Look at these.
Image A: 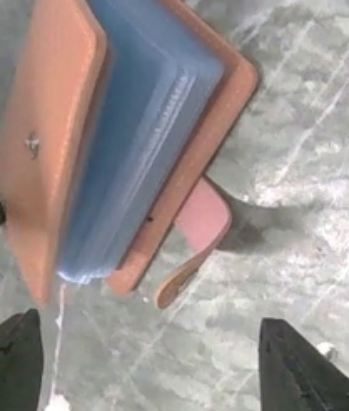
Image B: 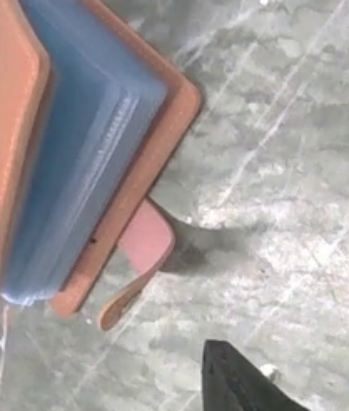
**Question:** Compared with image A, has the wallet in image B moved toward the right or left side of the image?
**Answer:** left

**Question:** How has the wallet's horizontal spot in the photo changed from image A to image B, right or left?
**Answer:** left

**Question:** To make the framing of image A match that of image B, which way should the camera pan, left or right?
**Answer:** right

